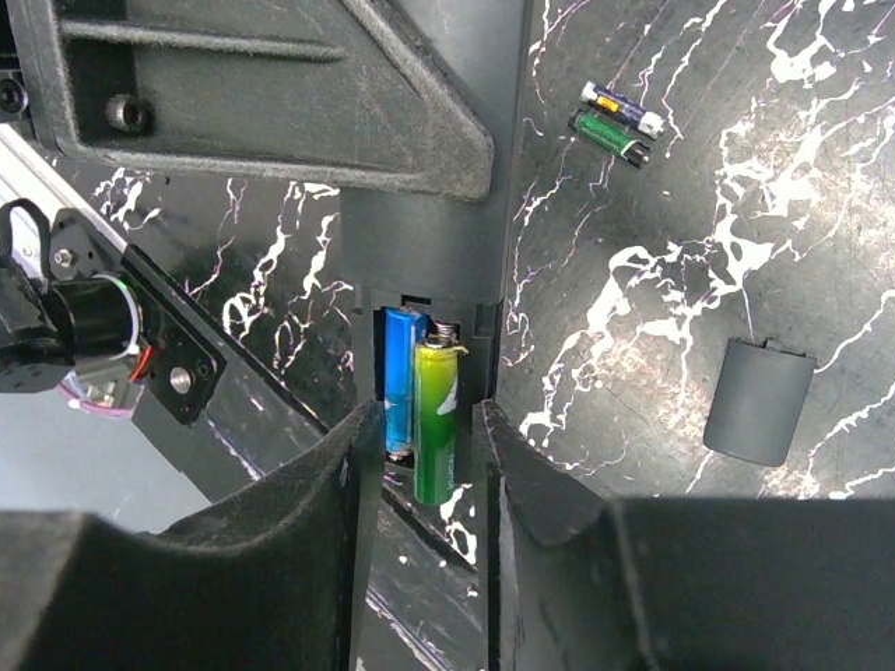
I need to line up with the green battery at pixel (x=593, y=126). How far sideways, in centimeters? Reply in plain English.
In the left-right direction, the green battery at pixel (x=593, y=126) is displaced from the claw by 7.7 centimeters to the right.

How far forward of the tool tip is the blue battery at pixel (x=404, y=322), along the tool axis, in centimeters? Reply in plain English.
Along the gripper's pointing direction, the blue battery at pixel (x=404, y=322) lies ahead of the fingertips by 1.1 centimeters.

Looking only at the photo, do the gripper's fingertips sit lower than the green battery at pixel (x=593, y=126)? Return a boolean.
True.

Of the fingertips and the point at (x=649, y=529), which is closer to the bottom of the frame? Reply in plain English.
The point at (x=649, y=529) is closer to the bottom edge than the fingertips.

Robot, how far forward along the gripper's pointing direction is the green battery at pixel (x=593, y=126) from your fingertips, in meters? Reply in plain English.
Only counting the approach direction, the green battery at pixel (x=593, y=126) is forward of the fingertip plane by 0.186 meters.

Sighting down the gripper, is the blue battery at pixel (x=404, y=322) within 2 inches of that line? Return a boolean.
true

